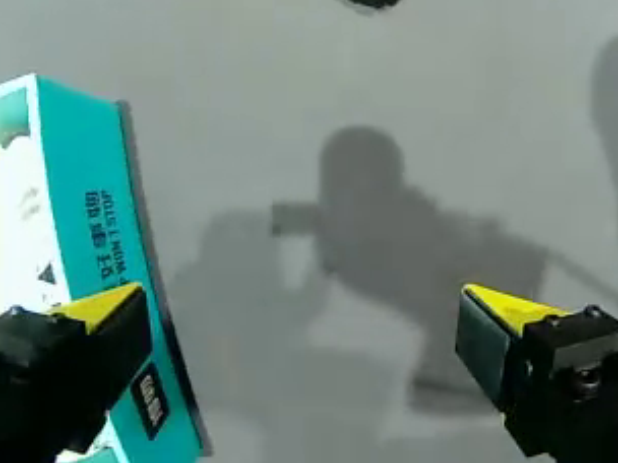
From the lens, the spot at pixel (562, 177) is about 370 millimeters away.
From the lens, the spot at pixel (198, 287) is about 390 millimeters away.
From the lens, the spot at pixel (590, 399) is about 63 millimeters away.
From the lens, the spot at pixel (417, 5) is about 352 millimeters away.
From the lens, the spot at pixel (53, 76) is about 366 millimeters away.
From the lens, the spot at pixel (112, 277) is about 315 millimeters away.
